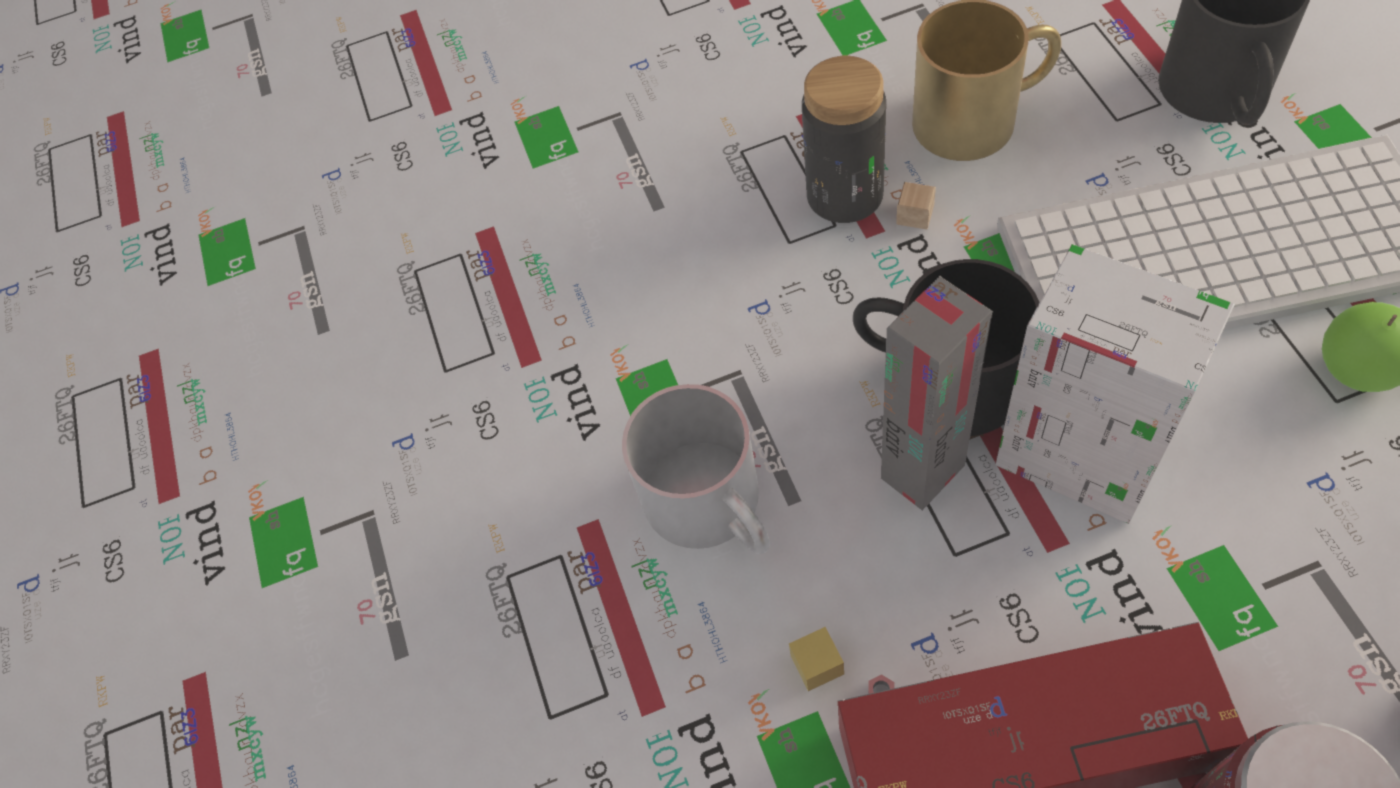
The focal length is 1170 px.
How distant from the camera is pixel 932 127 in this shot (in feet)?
3.018

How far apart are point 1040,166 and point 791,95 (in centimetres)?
21.7

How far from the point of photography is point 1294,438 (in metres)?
0.786

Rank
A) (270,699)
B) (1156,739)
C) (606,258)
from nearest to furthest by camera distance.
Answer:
(1156,739) → (270,699) → (606,258)

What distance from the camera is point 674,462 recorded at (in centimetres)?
82.7

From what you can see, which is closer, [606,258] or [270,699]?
[270,699]

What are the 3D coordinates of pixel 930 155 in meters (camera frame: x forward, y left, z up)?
(0.943, -0.186, 0.193)

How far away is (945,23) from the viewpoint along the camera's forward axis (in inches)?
35.84

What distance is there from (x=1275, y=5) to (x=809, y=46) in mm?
368

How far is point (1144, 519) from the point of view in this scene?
77.0 cm

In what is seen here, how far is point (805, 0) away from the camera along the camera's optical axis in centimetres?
104.8

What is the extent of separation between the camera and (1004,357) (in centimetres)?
83.8

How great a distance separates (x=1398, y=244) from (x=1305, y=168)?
0.087 meters

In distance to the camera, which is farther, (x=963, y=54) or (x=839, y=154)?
(x=963, y=54)

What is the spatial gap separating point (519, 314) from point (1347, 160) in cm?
63.6

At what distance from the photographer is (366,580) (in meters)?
0.813

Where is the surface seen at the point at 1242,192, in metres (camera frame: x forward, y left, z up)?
(0.873, -0.405, 0.151)
